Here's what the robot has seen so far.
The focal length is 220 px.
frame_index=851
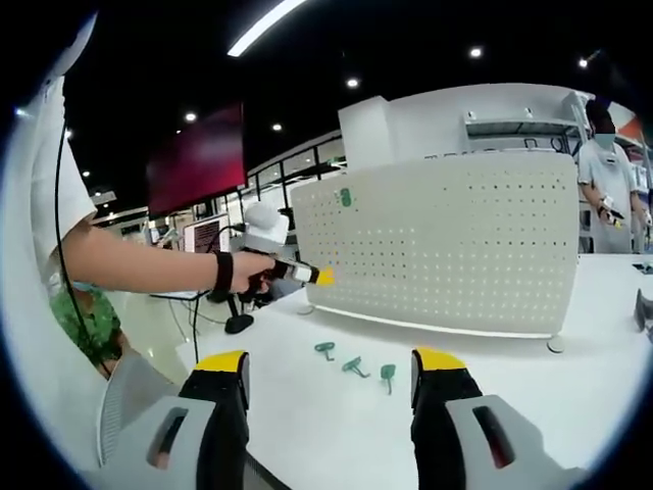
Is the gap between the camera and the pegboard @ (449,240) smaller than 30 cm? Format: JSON {"result": false}
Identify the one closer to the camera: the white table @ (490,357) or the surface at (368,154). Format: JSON {"result": "white table @ (490,357)"}
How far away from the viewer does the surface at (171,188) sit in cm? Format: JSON {"result_cm": 71.0}
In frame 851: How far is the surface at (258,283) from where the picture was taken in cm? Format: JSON {"result_cm": 34.7}
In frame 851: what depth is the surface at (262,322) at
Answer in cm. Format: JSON {"result_cm": 60.5}
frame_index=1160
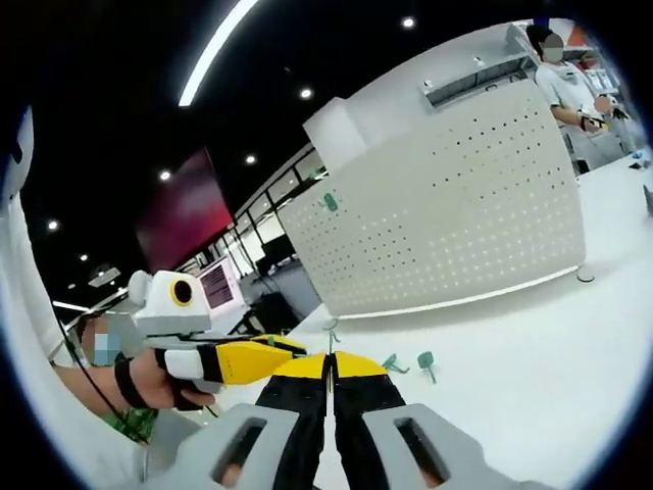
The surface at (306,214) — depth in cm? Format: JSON {"result_cm": 55.2}
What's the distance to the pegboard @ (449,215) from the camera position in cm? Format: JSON {"result_cm": 35.6}
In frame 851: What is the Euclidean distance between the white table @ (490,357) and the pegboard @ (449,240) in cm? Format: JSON {"result_cm": 25.0}
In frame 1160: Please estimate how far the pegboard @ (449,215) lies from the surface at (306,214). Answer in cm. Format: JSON {"result_cm": 34.6}
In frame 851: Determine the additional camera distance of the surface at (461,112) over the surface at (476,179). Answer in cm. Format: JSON {"result_cm": 162.1}
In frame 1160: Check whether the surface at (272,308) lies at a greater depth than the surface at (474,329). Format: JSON {"result": true}
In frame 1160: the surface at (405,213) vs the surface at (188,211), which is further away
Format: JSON {"result": "surface at (188,211)"}
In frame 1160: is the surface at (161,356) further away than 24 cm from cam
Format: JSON {"result": false}
